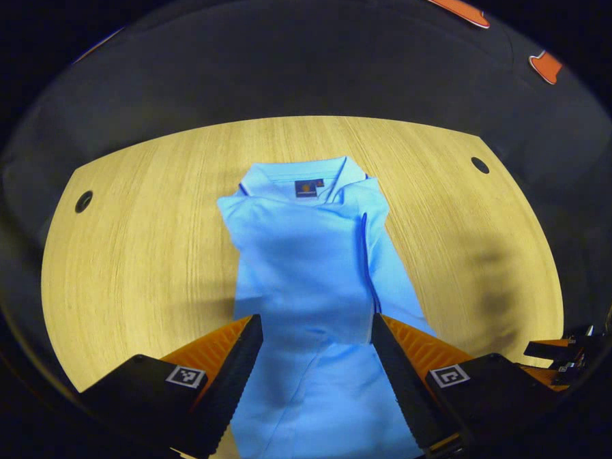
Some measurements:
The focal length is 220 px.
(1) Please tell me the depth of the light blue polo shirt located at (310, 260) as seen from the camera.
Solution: 24.6 cm
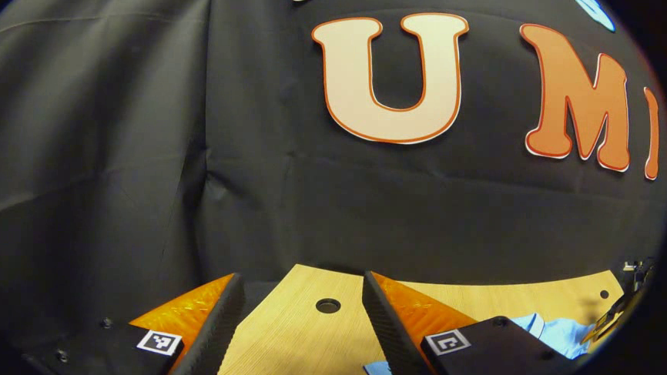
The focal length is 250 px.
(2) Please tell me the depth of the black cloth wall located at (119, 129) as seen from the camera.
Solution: 34.7 cm
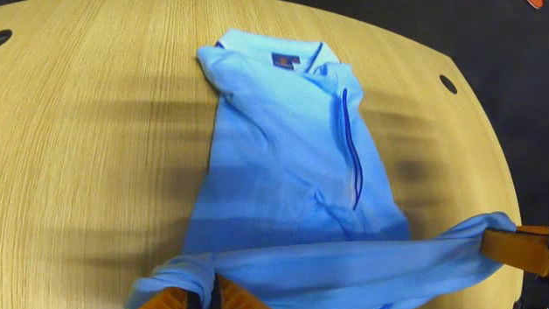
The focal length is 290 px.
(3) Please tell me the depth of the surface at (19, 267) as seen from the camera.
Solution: 15.5 cm
